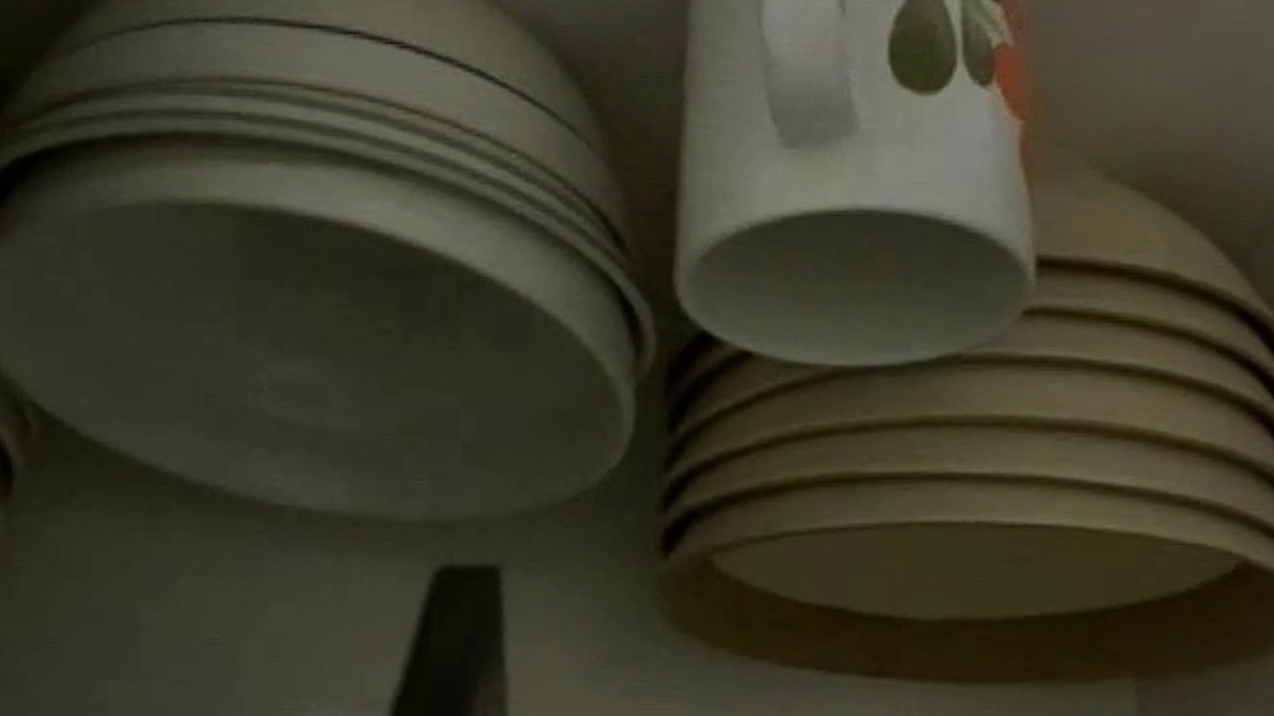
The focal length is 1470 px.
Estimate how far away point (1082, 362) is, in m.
0.383
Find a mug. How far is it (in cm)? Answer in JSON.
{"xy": [857, 201], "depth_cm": 30.5}
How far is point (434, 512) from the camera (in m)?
0.489
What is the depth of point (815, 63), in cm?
29.1
